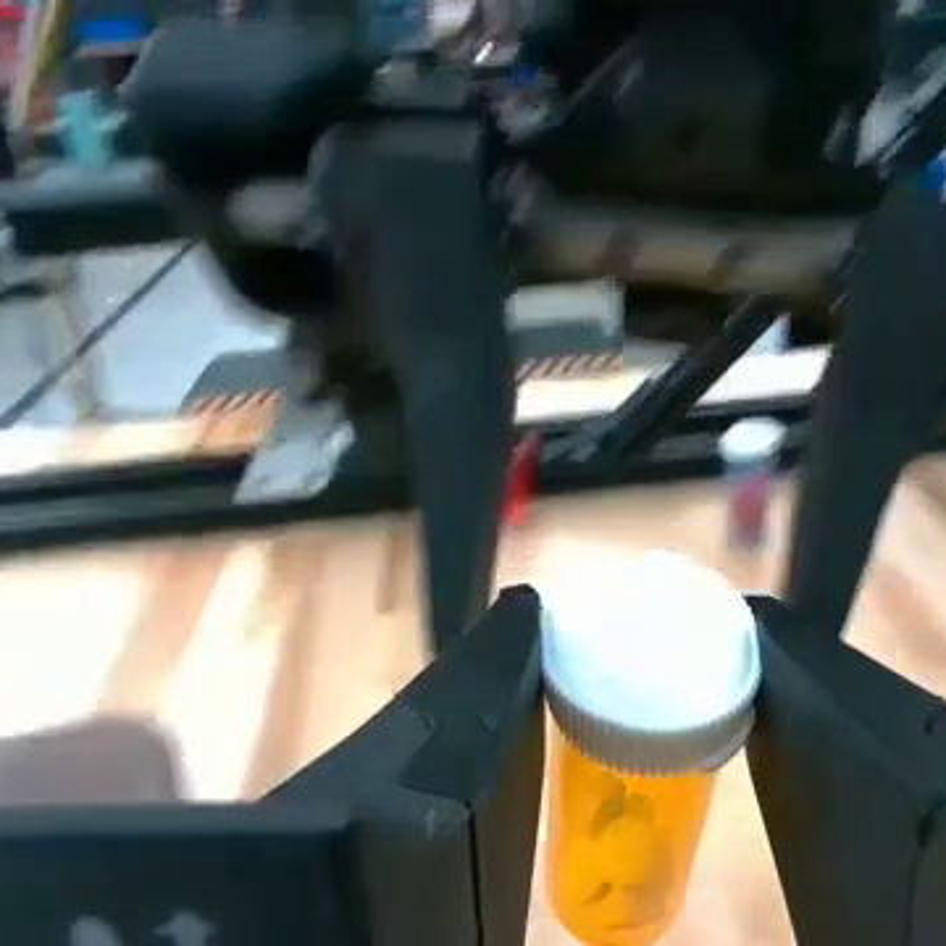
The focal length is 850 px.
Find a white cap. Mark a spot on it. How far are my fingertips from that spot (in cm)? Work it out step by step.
Where the fingertips would meet: at (646, 629), depth: about 11.0 cm
White cap: at (650, 626), depth: about 9.6 cm
Ahead = object depth - fingertip depth = 9.6 - 11.0 = -1.4 cm
Right of the fingertips: about -0.1 cm
Down from the fingertips: about -0.3 cm
Straight-line distance = sqrt(ahead^2 + right^2 + down^2) = sqrt((-1.4)^2 + (-0.1)^2 + (-0.3)^2) = 1.4 cm
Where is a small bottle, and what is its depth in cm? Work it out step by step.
Location: (750, 445)
Opposite edges: (733, 544), (756, 418)
Size in the image = sqrt((756 - 733)^2 + (544 - 418)^2) = 128 px
Real size: about 6.9 cm
Distance from the camera = focal length * real size / size in the image = 850 * 6.9 / 128 = 45.8 cm
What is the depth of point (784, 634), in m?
0.091
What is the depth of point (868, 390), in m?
0.122
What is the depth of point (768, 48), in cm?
13.4
